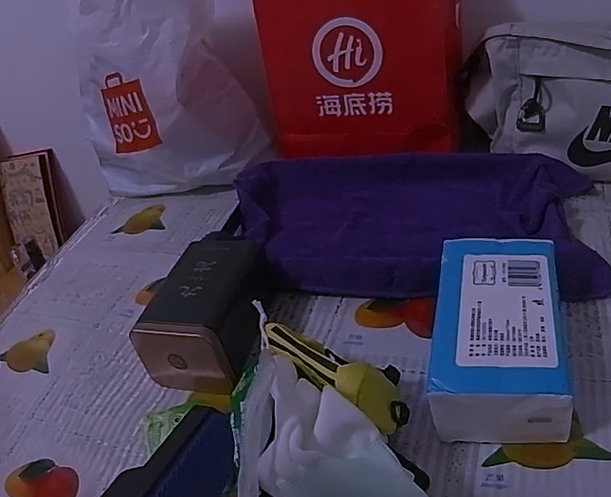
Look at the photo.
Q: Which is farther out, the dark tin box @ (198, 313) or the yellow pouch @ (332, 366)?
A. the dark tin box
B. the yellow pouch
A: A
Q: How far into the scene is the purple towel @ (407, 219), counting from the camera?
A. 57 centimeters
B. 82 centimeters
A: A
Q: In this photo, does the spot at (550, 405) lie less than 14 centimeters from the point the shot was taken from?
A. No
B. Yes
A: A
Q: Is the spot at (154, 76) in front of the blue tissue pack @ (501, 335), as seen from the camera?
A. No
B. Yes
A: A
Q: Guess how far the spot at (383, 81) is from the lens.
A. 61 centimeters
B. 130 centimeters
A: A
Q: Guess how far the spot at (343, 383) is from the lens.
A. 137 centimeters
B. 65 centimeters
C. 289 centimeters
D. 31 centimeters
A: D
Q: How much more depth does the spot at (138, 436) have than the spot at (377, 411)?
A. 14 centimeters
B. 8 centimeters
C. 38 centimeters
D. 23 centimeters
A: B
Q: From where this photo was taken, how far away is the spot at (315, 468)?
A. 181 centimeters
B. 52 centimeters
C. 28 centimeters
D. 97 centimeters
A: C
